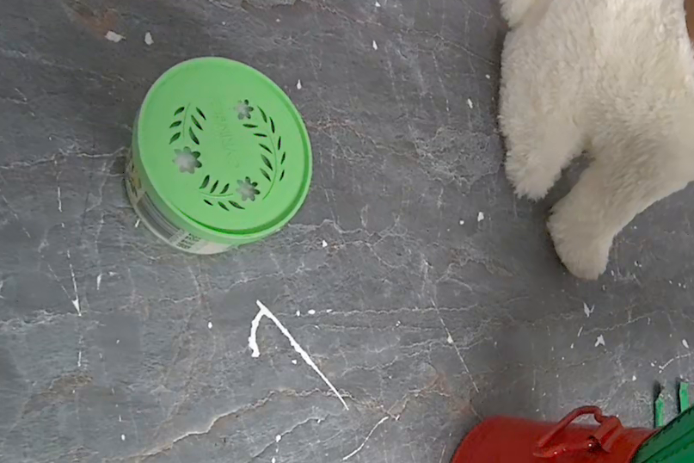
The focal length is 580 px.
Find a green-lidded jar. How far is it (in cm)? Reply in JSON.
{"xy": [221, 140], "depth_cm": 22.3}
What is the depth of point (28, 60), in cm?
23.1
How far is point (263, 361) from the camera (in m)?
0.274
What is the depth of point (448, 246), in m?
0.345
